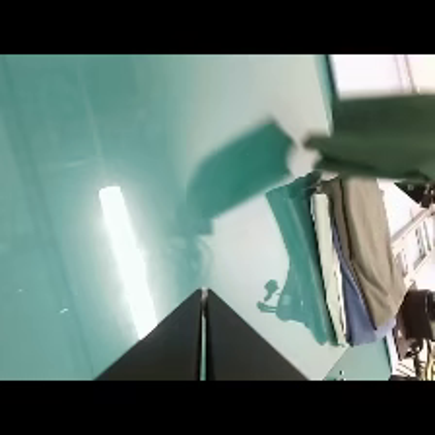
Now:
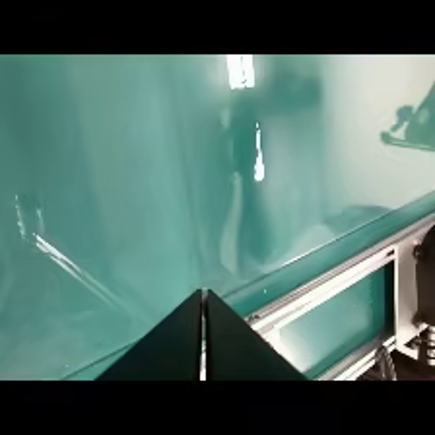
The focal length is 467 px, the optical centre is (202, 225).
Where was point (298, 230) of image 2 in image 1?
out of view
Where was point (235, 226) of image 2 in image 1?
out of view
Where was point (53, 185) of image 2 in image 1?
out of view
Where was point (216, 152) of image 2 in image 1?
out of view
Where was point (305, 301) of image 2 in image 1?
out of view
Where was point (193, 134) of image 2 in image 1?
out of view
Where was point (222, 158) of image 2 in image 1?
out of view
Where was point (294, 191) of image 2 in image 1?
out of view
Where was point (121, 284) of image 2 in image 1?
out of view
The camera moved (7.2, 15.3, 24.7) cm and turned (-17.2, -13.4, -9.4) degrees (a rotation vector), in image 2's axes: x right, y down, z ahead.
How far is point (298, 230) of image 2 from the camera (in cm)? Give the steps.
Match in image 1: out of view, so can't triangulate
Estimated depth: about 47.8 cm
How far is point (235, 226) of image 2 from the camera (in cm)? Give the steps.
Match in image 1: out of view, so can't triangulate
Estimated depth: about 42.7 cm
